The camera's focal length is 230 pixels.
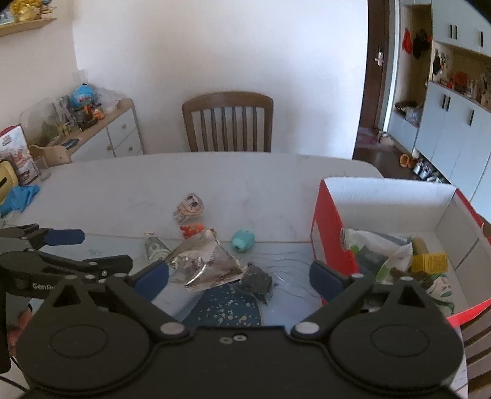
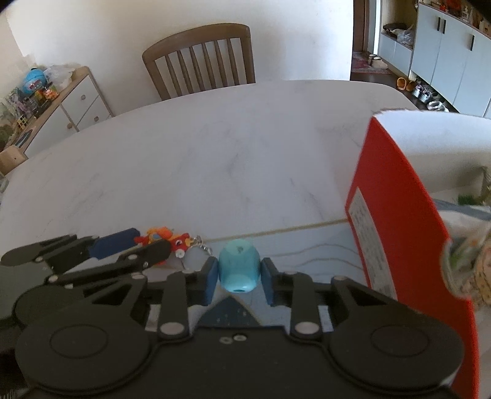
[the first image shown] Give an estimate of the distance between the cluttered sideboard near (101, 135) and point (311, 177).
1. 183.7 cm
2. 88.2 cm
2
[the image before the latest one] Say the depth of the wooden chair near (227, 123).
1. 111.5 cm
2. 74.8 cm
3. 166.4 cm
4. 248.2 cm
1
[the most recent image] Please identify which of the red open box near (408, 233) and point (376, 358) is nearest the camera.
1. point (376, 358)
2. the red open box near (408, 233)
1
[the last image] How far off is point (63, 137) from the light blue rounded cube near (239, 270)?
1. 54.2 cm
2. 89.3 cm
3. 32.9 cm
2
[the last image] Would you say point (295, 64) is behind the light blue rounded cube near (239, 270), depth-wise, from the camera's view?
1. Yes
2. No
1
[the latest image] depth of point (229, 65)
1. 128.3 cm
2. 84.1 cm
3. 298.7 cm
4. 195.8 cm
2
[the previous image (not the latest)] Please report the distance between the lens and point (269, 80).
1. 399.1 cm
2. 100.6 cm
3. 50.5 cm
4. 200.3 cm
2
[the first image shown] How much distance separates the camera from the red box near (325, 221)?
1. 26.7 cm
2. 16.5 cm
1
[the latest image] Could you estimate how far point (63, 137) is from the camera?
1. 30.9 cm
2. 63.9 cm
2
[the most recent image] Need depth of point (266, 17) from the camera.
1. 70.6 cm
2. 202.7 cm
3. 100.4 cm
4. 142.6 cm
1
